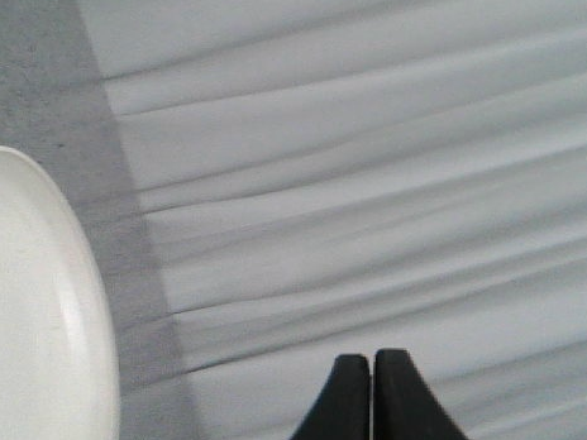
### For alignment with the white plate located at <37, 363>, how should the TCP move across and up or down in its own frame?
Left: 19.4 centimeters / down: 13.8 centimeters

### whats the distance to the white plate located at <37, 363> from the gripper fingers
Approximately 33.0 centimeters

